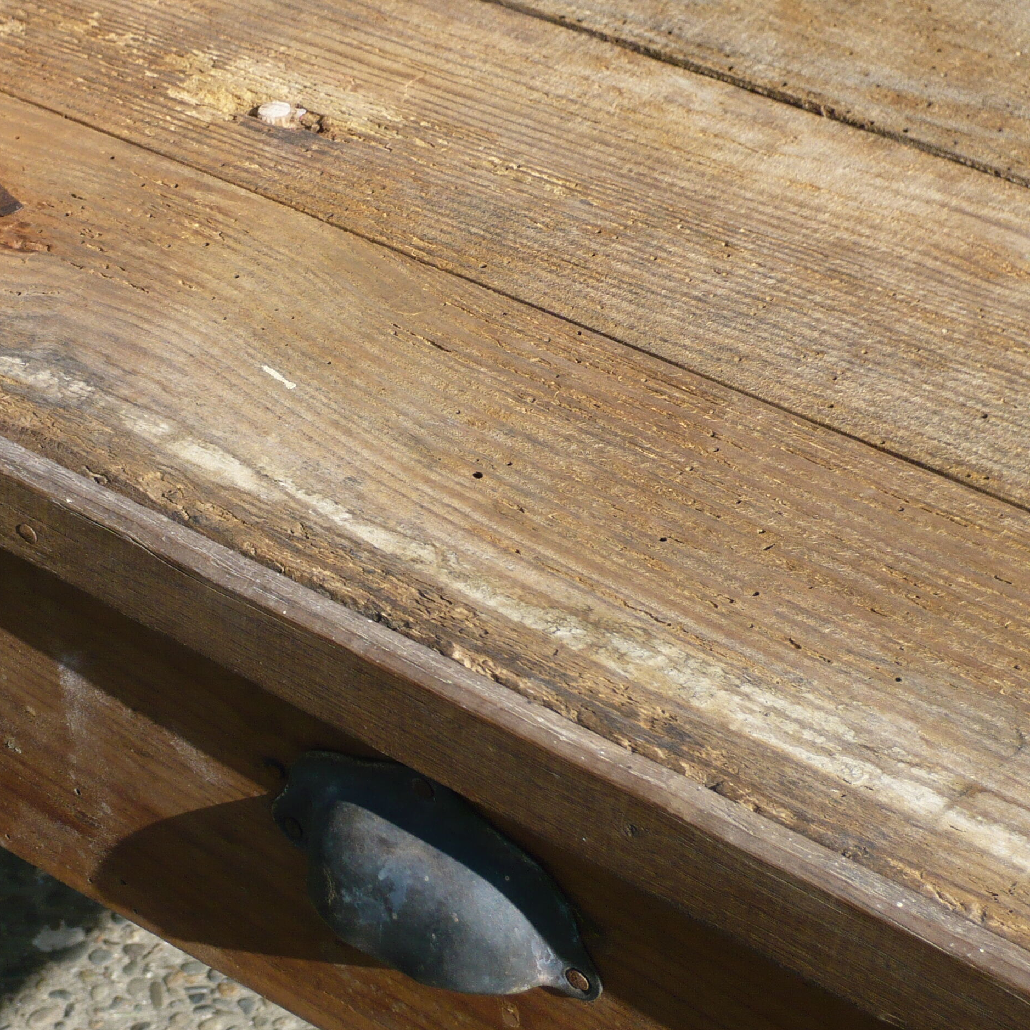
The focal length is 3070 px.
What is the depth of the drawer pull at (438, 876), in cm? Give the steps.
Edge pixels: (273, 803), (600, 984)
True size ≈ 8.0 cm
Size in pixels = √((600 - 273)² + (984 - 803)²) = 374 px
Depth = focal length × true size / size in pixels = 3070 × 8.0 / 374 = 65.7 cm
